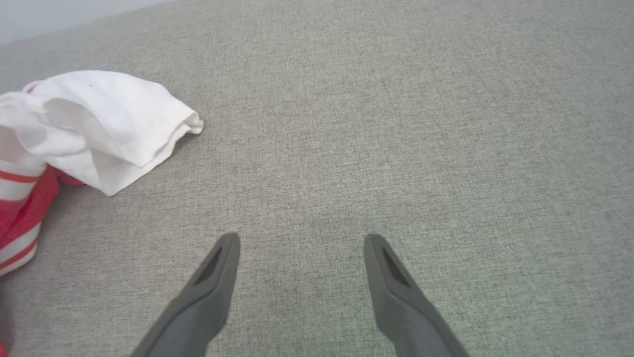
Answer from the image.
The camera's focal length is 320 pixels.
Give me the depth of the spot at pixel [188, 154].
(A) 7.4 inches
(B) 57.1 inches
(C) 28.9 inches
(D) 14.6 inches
(A)
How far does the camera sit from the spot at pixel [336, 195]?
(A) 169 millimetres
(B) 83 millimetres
(A)
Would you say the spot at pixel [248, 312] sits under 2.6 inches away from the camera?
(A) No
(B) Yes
(A)
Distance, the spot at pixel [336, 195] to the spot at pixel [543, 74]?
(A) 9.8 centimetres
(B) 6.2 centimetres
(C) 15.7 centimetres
(C)
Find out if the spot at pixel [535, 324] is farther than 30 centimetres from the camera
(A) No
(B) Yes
(A)
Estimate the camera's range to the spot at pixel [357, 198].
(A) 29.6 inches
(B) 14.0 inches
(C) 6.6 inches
(C)
